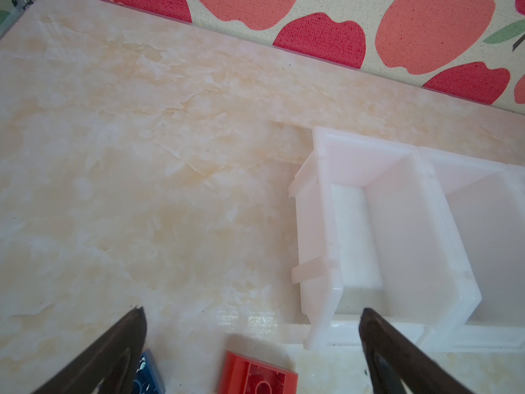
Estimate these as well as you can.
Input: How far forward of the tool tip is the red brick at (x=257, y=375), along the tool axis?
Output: 36 mm
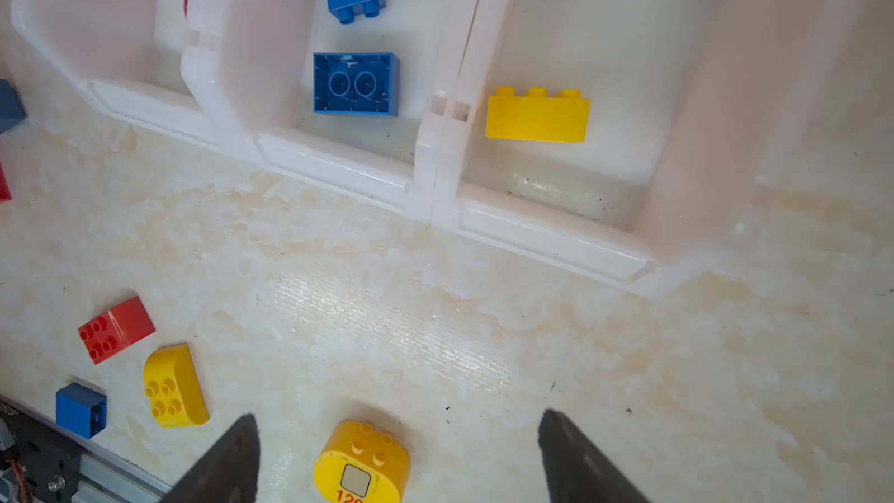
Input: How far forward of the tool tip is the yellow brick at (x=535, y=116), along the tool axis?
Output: 126 mm
